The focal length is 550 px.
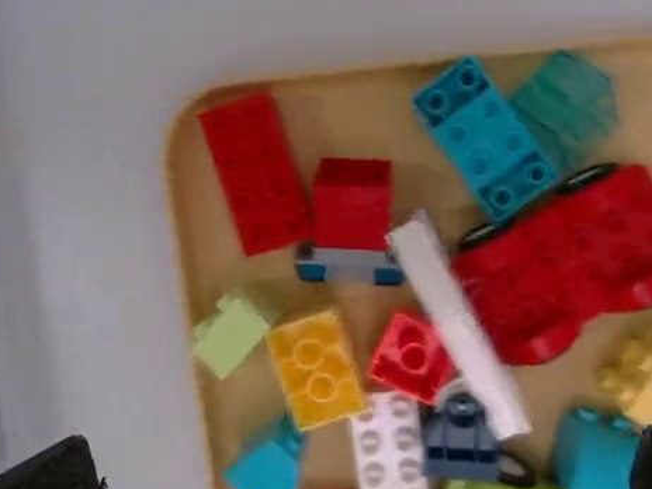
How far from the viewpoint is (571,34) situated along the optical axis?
242mm

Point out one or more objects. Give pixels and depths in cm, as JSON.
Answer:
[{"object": "yellow studded block", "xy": [318, 367], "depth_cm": 23.9}]

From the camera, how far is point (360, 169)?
0.241m

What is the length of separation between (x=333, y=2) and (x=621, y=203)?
0.154 meters

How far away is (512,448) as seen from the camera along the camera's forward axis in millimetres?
256

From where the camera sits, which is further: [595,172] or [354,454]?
[354,454]

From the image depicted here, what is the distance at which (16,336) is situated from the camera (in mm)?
279

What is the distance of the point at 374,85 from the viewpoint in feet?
0.818

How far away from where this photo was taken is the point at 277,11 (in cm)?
25.5

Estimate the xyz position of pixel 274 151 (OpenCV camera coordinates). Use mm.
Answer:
(-21, -39, 235)

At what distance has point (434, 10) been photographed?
9.75 inches

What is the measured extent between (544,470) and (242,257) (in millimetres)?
177

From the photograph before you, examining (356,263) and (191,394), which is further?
(191,394)

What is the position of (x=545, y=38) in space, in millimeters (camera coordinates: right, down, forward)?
(100, -93, 244)

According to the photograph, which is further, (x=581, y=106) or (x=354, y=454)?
(x=354, y=454)

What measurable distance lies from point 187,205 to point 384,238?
9.5 centimetres

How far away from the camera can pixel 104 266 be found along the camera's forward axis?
272 mm

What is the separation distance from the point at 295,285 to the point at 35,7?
17.6 centimetres
